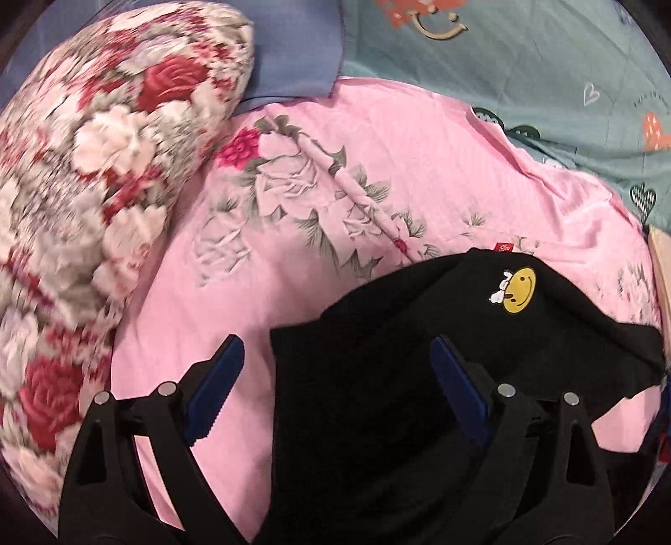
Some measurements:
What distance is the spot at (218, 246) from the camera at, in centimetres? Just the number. 19.7
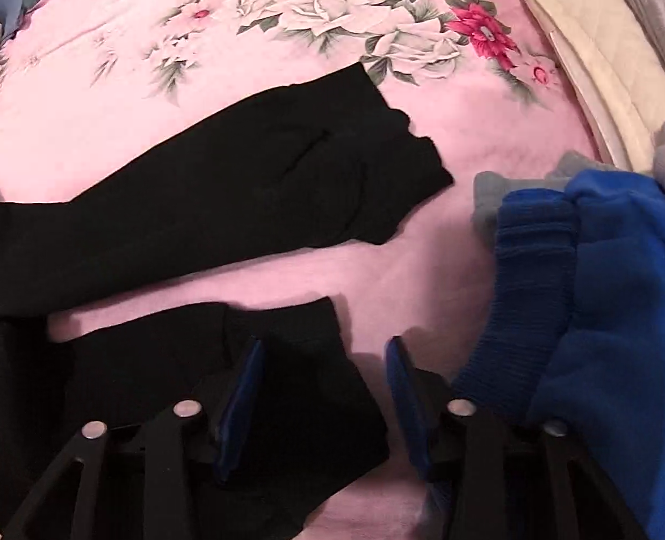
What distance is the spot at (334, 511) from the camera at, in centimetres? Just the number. 11.7
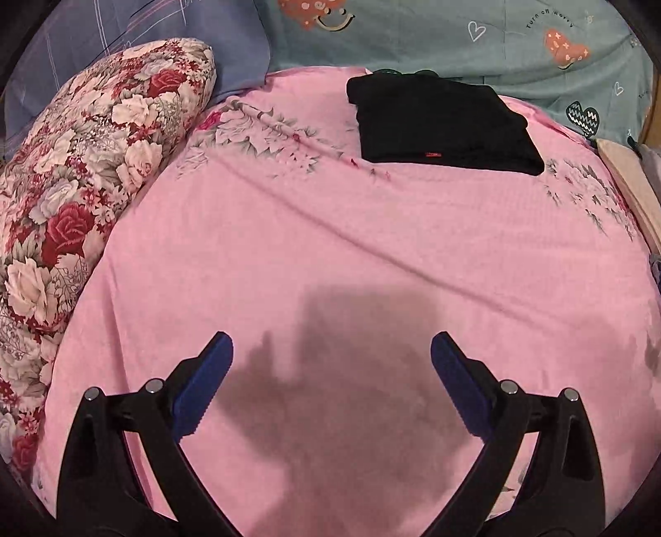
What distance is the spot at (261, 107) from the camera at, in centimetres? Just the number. 36.5
